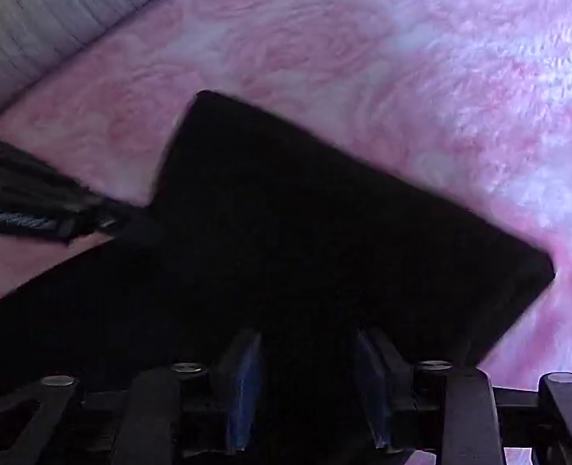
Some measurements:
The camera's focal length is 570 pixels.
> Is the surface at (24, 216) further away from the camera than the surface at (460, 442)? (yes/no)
Yes.
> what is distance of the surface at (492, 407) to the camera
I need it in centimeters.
Approx. 8.5 centimeters.
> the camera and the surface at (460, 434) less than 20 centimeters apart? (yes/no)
Yes.
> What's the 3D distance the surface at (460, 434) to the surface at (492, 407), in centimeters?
Approx. 1.1 centimeters.
